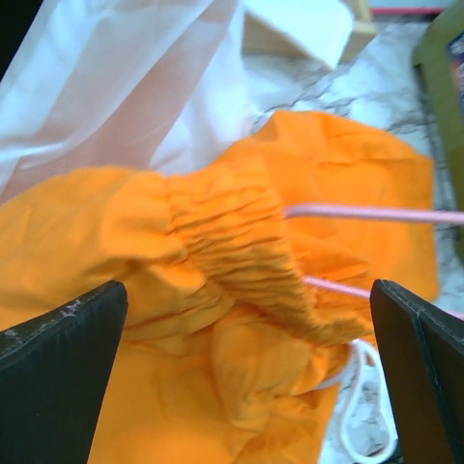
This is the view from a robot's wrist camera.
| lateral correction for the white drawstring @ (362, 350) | right |
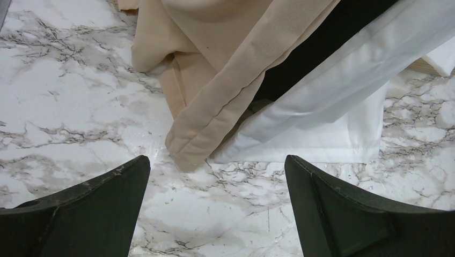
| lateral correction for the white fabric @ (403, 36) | right |
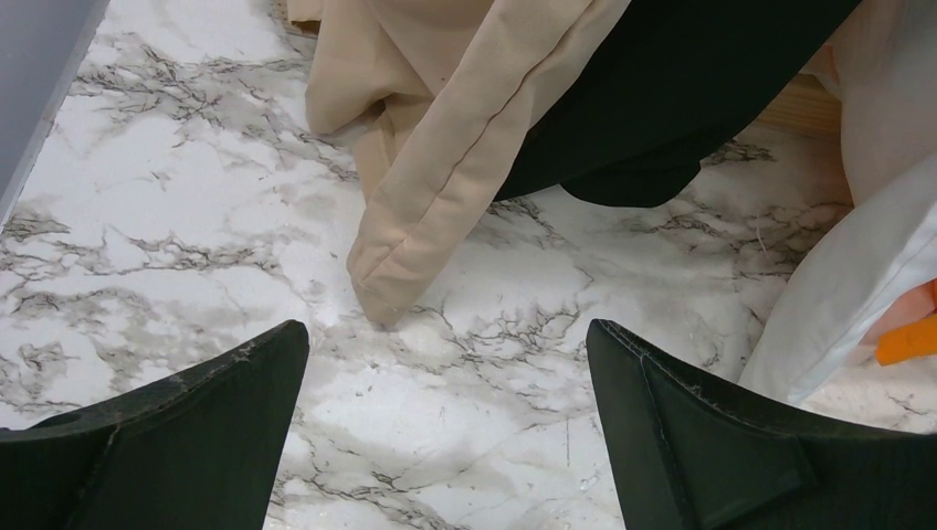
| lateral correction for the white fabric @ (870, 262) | right |
